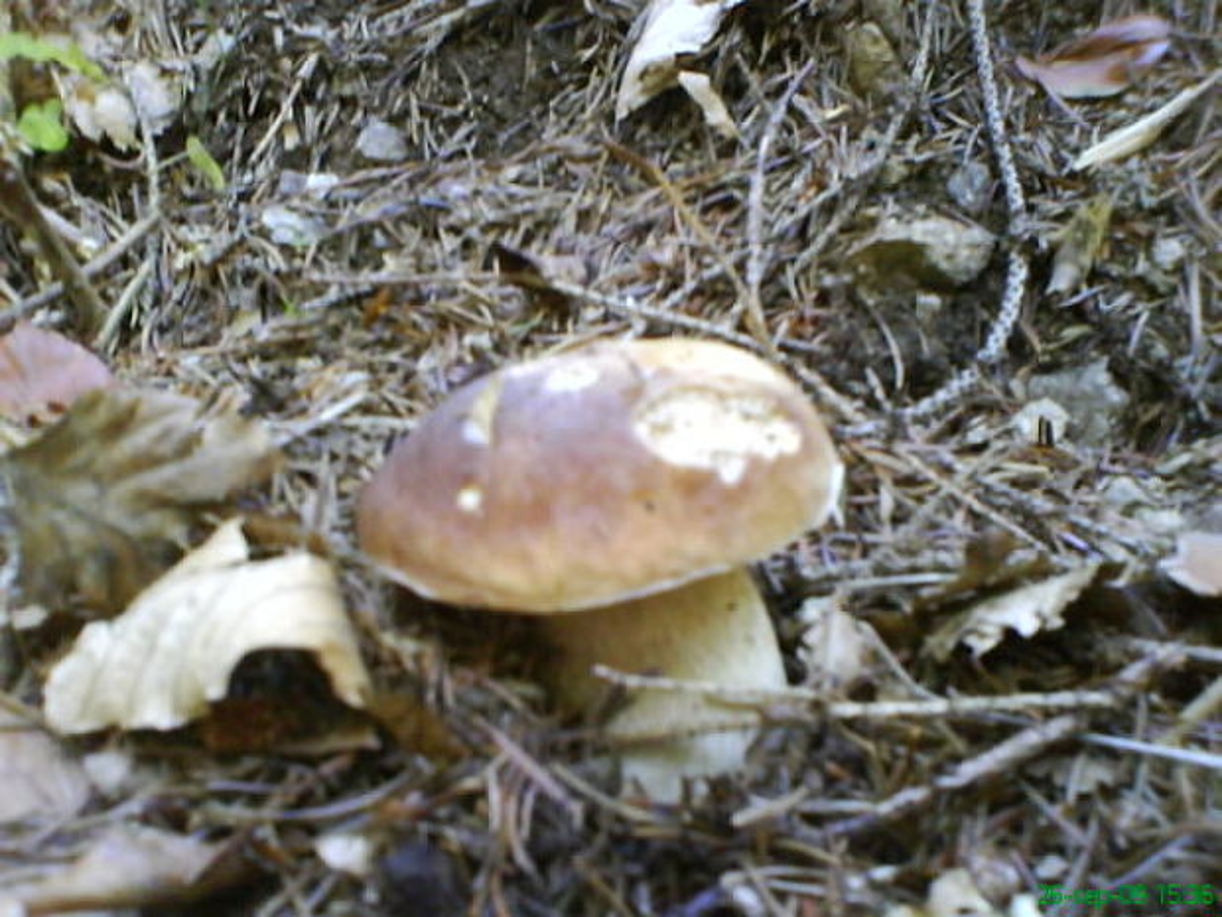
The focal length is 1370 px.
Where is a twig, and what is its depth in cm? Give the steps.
Position in the image: (998, 754)
Opposite edges: (820, 841), (1179, 659)
Size in the image = sqrt((1179 - 820)^2 + (841 - 659)^2) = 402 px
Real size: about 8.1 cm
Distance = focal length * real size / size in the image = 1370 * 8.1 / 402 = 27.6 cm
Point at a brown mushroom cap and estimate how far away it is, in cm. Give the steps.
Position in the image: (598, 478)
Opposite edges: (357, 525), (826, 434)
Size in the image = sqrt((826 - 357)^2 + (525 - 434)^2) = 478 px
Real size: about 9.2 cm
Distance = focal length * real size / size in the image = 1370 * 9.2 / 478 = 26.4 cm
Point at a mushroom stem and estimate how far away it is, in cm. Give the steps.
Position in the image: (671, 651)
Opposite edges: (572, 710), (771, 622)
Size in the image = sqrt((771 - 572)^2 + (710 - 622)^2) = 218 px
Real size: about 4.5 cm
Distance = focal length * real size / size in the image = 1370 * 4.5 / 218 = 28.3 cm
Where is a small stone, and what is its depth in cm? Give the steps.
Position in the image: (923, 253)
Opposite edges: (850, 257), (992, 249)
Size in the image = sqrt((992 - 850)^2 + (257 - 249)^2) = 142 px
Real size: about 4.1 cm
Distance = focal length * real size / size in the image = 1370 * 4.1 / 142 = 39.6 cm
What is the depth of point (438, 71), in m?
0.455
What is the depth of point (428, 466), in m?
0.271
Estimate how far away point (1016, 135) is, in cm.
42.0
